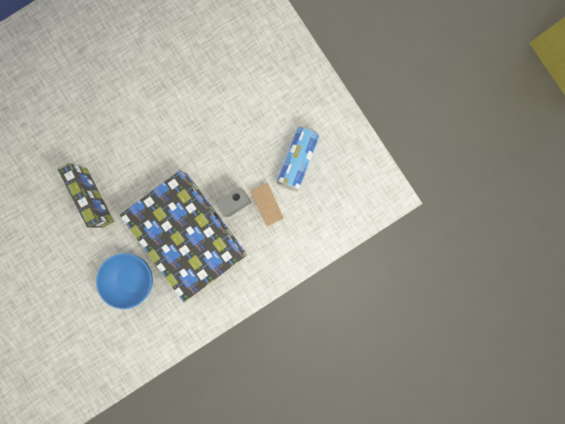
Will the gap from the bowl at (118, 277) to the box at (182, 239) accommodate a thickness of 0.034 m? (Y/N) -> N.
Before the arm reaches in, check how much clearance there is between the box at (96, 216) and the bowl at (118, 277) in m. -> 0.072 m.
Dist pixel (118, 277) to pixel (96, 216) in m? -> 0.149 m.
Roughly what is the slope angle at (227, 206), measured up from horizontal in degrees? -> 0°.
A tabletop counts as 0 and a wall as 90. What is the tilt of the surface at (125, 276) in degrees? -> 0°.
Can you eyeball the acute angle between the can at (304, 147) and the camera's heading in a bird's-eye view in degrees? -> 23°.
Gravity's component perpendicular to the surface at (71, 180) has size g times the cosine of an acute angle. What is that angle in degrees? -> 0°.
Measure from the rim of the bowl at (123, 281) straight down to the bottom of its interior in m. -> 0.038 m.
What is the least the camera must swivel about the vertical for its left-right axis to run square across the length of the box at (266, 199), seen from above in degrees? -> 23°.
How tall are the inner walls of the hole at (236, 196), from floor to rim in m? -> 0.018 m.
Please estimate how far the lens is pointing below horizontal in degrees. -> 88°.
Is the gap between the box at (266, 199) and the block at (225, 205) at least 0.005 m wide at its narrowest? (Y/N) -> Y.
